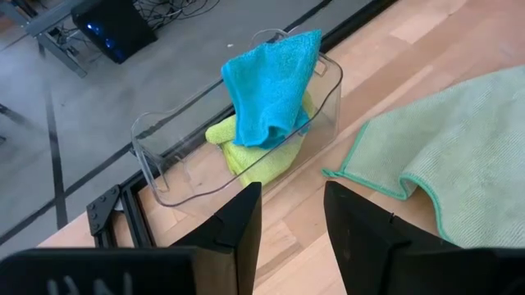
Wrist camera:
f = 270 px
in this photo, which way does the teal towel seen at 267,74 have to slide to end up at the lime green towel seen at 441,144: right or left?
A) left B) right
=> B)
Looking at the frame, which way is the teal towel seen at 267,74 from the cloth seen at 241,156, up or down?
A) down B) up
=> B)
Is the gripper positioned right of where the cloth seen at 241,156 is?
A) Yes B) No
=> A)
